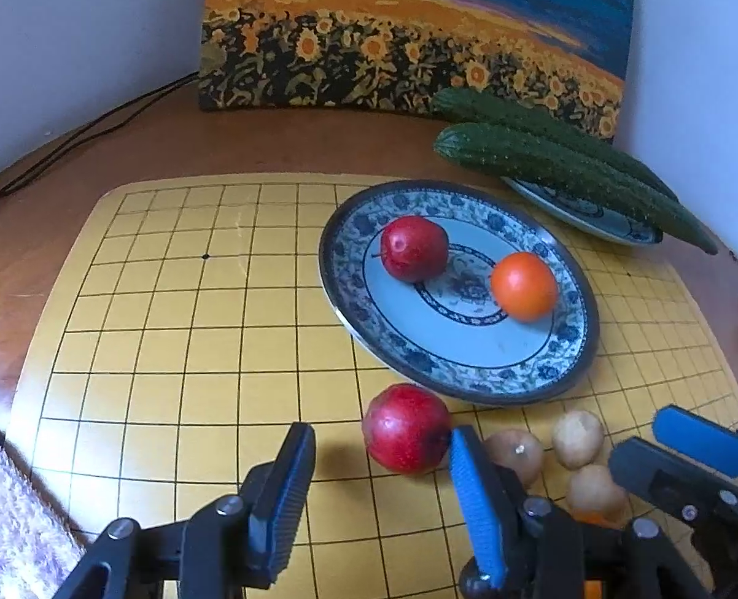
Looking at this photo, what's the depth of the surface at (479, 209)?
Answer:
Approx. 227 mm.
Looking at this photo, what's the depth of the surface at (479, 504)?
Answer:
Approx. 78 mm.
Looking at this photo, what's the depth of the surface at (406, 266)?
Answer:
Approx. 164 mm.
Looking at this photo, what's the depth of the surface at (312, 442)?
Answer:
Approx. 111 mm.
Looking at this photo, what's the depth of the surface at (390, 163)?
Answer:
Approx. 272 mm.
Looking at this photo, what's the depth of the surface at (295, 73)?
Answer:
Approx. 307 mm.
